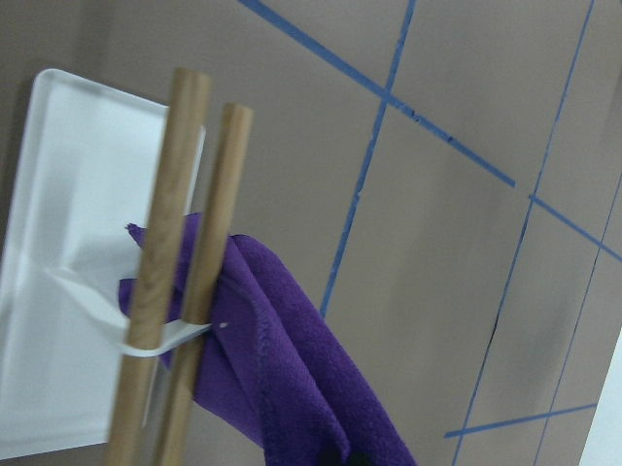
Camera-to-point at <495, 394> range (centimeters)?
78.2
Camera-to-point at <508, 119> range (centimeters)?
62.5
Camera-to-point at <574, 440> range (centimeters)?
118.8
Camera-to-point at <357, 74> range (centimeters)?
42.5
Camera-to-point at <509, 186> range (centimeters)?
66.7
